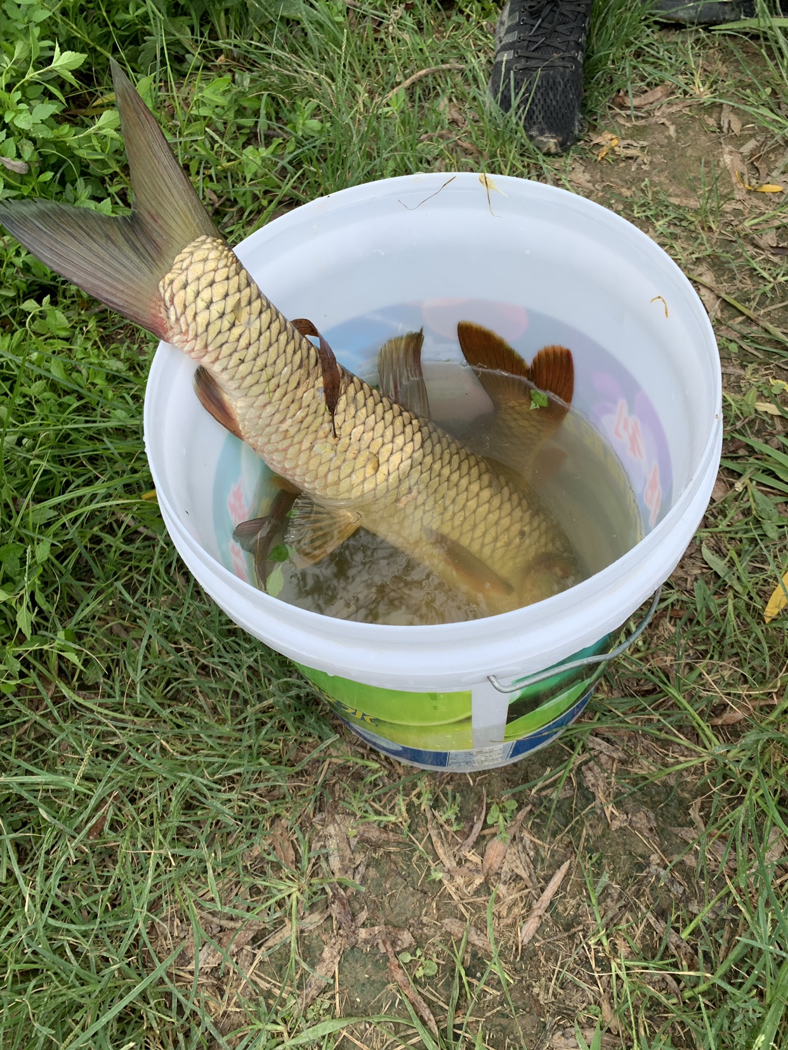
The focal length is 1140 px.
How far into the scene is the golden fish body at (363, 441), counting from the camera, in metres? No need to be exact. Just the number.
0.69
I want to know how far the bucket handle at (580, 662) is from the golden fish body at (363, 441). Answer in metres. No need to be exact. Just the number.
0.21
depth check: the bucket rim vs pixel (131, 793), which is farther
pixel (131, 793)
